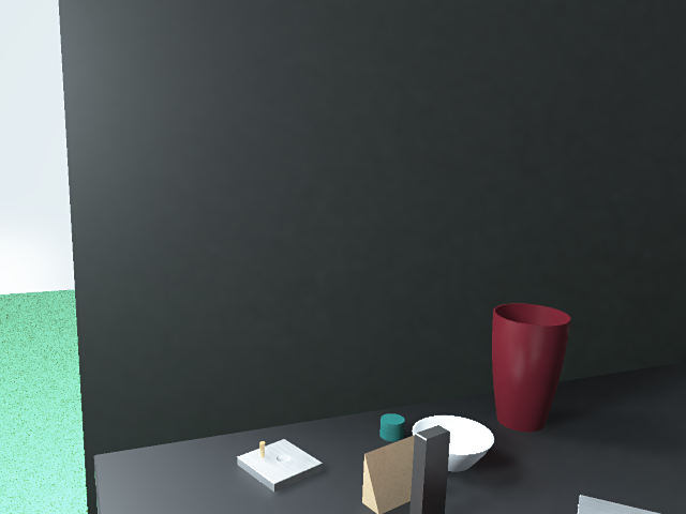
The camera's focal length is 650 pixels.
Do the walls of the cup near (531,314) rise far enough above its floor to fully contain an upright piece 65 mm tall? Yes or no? yes
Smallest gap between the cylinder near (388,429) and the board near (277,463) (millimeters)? 97 mm
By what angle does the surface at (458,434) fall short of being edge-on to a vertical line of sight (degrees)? 35 deg
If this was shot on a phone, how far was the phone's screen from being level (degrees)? 78 deg
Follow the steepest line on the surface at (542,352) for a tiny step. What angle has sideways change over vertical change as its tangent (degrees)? 3 deg
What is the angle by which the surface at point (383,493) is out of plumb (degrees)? 26 deg
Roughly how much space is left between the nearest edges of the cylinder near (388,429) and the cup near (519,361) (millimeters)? 121 mm
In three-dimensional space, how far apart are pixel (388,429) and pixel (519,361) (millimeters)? 168 mm
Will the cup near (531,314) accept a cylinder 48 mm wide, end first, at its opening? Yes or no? yes
